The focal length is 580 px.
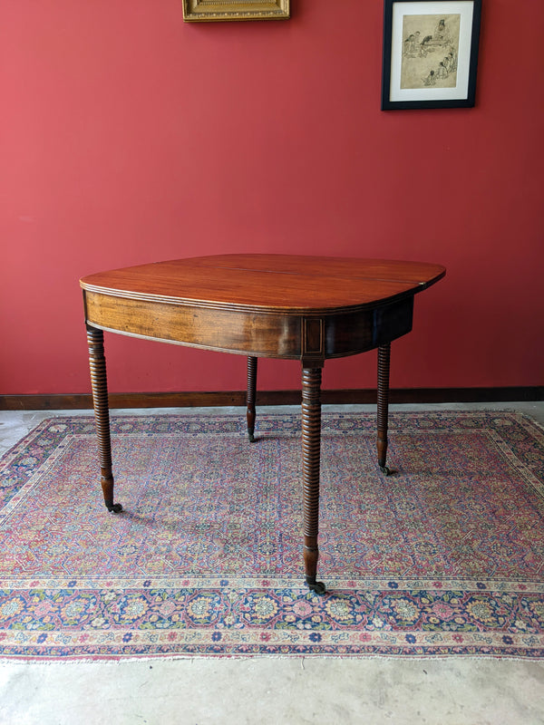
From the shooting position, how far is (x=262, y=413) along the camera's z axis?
315 centimetres

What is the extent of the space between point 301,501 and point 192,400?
3.98ft

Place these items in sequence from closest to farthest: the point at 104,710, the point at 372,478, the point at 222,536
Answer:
the point at 104,710
the point at 222,536
the point at 372,478

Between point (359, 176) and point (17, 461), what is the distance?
85.4 inches

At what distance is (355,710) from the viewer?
134cm

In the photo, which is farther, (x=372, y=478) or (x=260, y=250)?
(x=260, y=250)

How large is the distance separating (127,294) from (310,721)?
1221 mm

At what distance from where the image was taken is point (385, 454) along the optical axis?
8.04ft

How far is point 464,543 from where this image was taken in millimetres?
1948

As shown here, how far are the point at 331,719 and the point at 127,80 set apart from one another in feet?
9.35

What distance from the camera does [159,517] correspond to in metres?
2.17

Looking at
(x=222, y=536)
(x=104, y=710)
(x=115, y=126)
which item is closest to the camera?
(x=104, y=710)

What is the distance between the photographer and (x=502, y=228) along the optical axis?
9.96 ft

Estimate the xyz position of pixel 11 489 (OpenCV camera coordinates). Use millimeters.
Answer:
(-1074, 525, 2379)

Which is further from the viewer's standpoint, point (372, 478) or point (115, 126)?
point (115, 126)

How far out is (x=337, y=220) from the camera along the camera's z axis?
3.03 m

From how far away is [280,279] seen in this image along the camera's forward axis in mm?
1839

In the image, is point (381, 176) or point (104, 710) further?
point (381, 176)

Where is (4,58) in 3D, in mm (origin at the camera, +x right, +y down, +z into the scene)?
(-1329, -1514, 2875)

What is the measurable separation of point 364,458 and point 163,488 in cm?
89

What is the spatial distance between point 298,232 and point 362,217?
1.12ft

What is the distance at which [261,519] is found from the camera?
2.12m

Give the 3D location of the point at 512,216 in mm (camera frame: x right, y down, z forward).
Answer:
(1258, -765, 3018)
